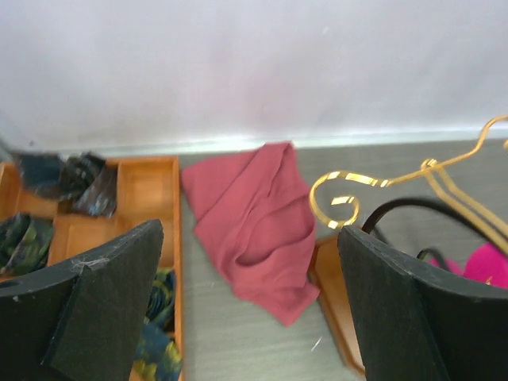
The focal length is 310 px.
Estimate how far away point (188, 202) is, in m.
0.511
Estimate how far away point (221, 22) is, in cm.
34.8
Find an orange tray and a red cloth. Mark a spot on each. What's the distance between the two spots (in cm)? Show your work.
Orange tray: pixel (148, 180), depth ~ 51.8 cm
Red cloth: pixel (248, 198), depth ~ 49.5 cm
Gap across the image ~ 16.9 cm
Depth gap = 51.8 - 49.5 = 2.3 cm
Distance = sqrt(gap across the image**2 + depth gap**2) = sqrt(16.9**2 + 2.3**2) = 17.1 cm
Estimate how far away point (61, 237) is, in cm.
44.9
